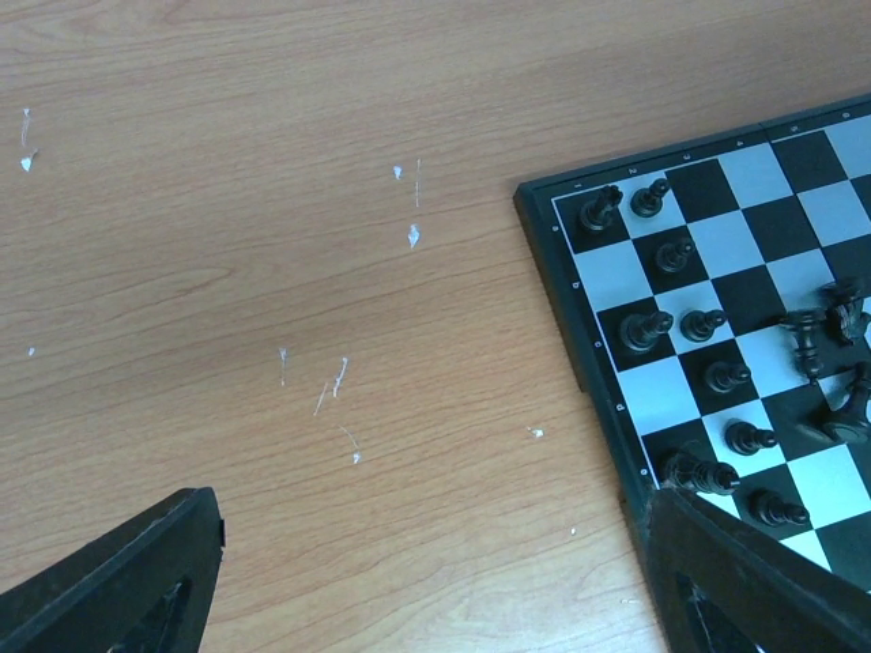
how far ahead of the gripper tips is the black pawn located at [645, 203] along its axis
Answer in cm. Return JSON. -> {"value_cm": 20.2}
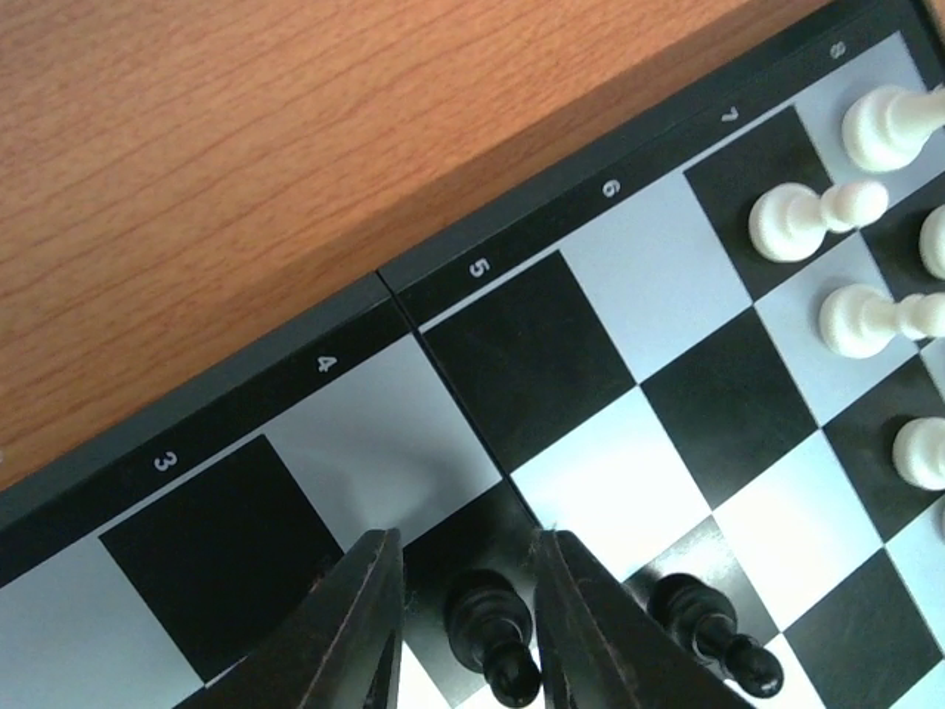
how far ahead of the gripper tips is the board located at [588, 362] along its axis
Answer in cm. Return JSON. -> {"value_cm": 3.1}
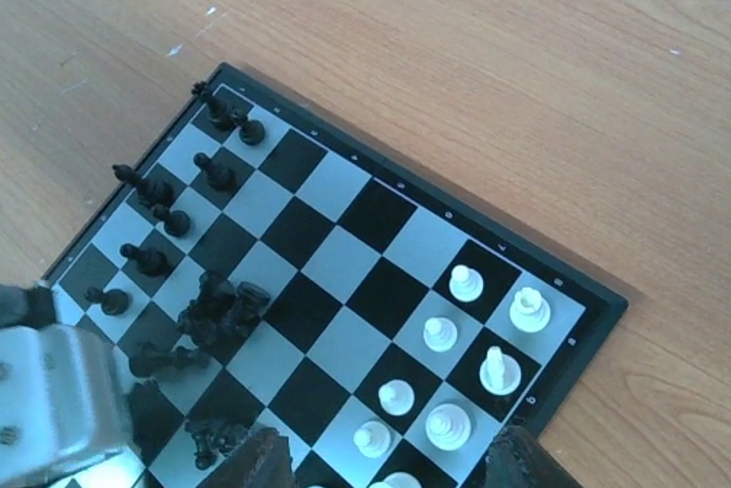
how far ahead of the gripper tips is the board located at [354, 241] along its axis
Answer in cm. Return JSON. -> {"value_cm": 20.0}
